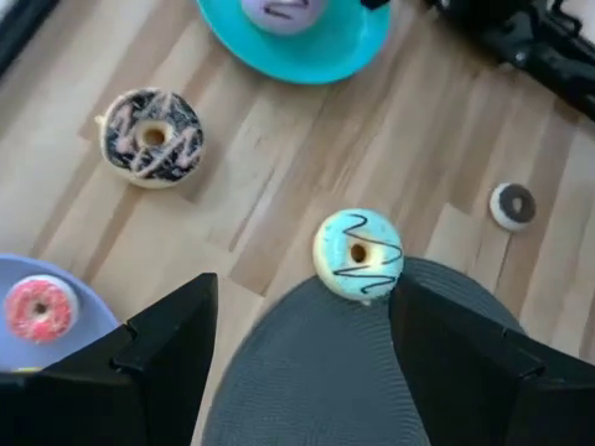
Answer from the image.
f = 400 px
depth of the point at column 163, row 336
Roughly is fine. 3 inches.
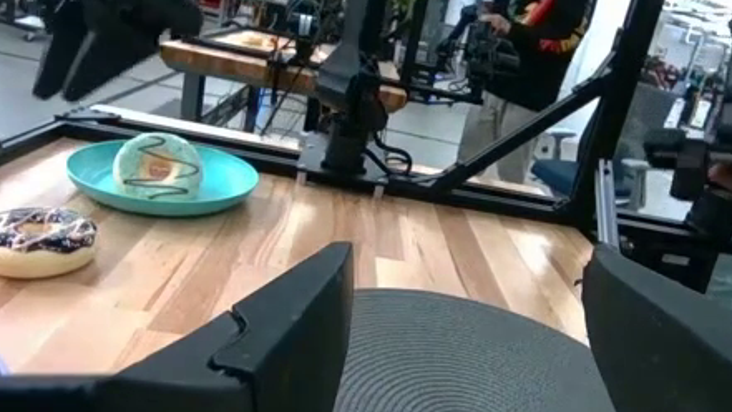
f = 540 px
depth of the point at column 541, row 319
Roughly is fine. 20 inches.
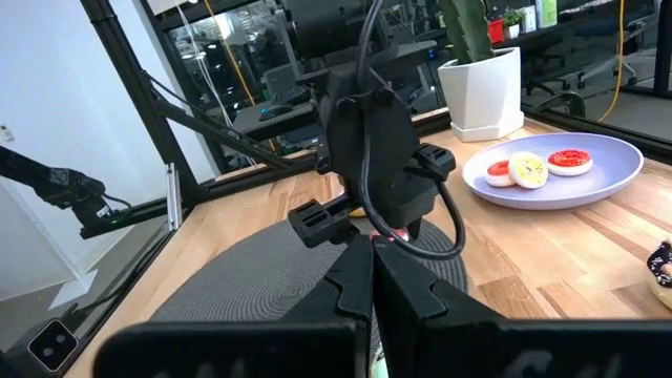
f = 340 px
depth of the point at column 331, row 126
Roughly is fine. 9 inches.
